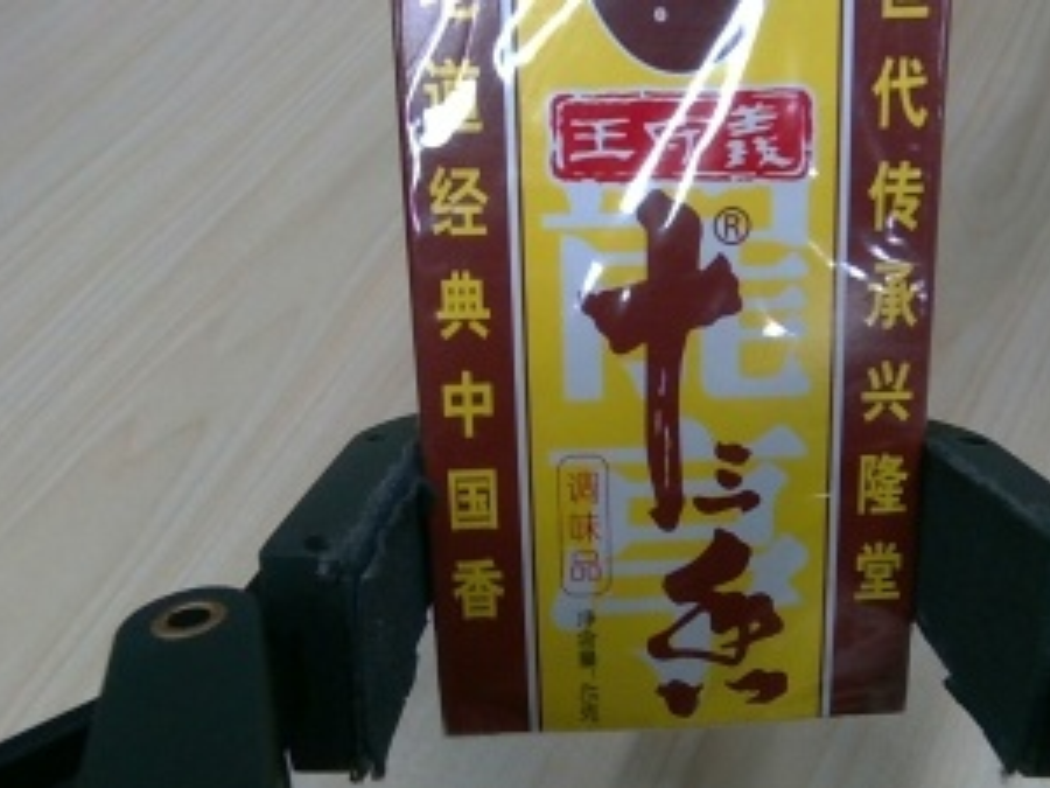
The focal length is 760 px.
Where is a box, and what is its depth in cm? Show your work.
Position in the image: (673, 152)
Endpoints: (418, 365), (925, 365)
Size in pixels = 925 − 418 = 507 px
Actual size ≈ 5.5 cm
Distance = focal length × actual size / size in pixels = 760 × 5.5 / 507 = 8.2 cm
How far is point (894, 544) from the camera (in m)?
0.086
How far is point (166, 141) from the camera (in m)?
0.279
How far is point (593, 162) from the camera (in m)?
0.078
